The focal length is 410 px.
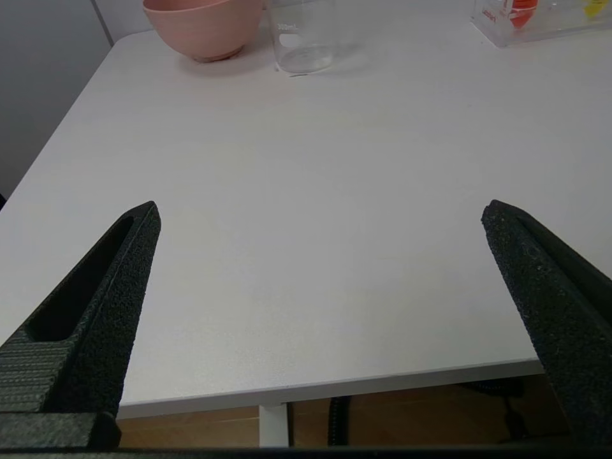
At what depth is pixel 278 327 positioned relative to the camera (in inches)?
9.37

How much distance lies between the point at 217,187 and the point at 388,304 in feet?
0.564

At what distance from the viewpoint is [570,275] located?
0.296 ft

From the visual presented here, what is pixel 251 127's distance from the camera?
39.0cm

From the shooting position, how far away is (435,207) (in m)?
0.287

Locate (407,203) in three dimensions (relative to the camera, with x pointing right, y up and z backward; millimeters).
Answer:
(71, 18, -294)

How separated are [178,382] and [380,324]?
0.116m

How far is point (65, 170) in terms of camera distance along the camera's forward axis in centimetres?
38.2

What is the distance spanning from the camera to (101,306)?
0.263ft

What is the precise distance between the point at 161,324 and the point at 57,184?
0.686 feet

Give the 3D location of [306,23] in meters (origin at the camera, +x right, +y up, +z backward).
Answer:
(0.001, 0.213, -0.423)

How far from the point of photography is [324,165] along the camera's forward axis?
33.6cm

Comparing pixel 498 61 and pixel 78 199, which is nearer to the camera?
pixel 78 199

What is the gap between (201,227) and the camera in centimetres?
30.3

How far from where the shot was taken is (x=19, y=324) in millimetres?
263

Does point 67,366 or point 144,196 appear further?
point 144,196

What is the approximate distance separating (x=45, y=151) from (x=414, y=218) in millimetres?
373

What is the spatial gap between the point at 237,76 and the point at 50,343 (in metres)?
0.446

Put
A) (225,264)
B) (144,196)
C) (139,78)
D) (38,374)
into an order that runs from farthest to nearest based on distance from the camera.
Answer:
(139,78), (144,196), (225,264), (38,374)

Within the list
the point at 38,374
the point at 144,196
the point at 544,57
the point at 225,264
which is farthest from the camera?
the point at 544,57

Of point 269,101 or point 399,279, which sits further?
point 269,101

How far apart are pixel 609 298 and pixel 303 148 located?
0.292 meters

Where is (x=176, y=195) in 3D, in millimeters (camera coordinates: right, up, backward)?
(-107, 28, -334)
